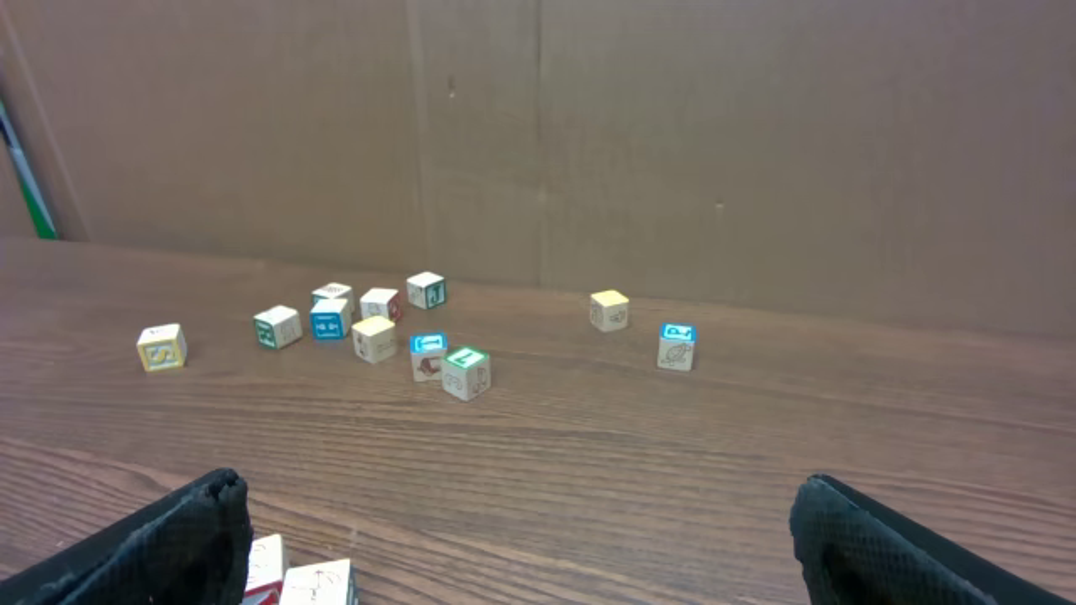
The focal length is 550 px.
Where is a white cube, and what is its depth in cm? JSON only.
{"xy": [678, 333], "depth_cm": 48.2}
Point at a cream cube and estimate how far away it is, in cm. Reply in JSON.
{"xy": [162, 343], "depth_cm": 48.5}
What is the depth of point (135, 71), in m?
0.73
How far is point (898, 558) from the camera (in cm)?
6.9
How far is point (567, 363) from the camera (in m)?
0.50
